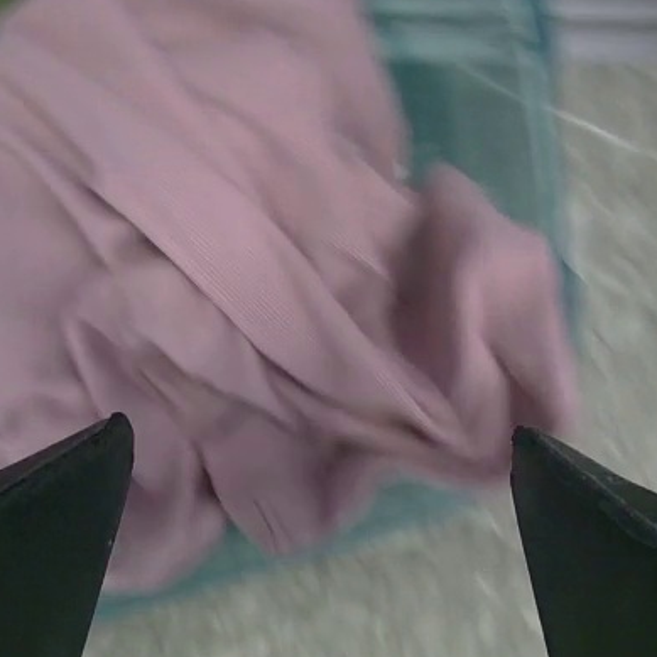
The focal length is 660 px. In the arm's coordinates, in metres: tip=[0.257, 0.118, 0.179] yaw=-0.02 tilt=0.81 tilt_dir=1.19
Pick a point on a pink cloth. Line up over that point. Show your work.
Pink cloth: pixel (147, 215)
Spot straight below the gripper: (243, 376)
Offset right in the image ≈ -0.031 m
Offset up in the image ≈ 0.053 m
Image right, in the arm's axes = (cos(yaw), sin(yaw)) = (cos(-0.02), sin(-0.02)) = (1.000, -0.020)
Image up, in the arm's axes = (-sin(yaw), cos(yaw)) = (0.020, 1.000)
Move = offset right × image right + offset up × image up = -0.031 × (1.000, -0.020) + 0.053 × (0.020, 1.000) = (-0.030, 0.054) m
Target = tip + move = (0.257, 0.118) + (-0.030, 0.054) = (0.227, 0.172) m
Length of the move = √((-0.030)² + 0.054²) = 0.062 m
Lined up already (within 0.02 m)? 0.062 ≥ 0.02, so no
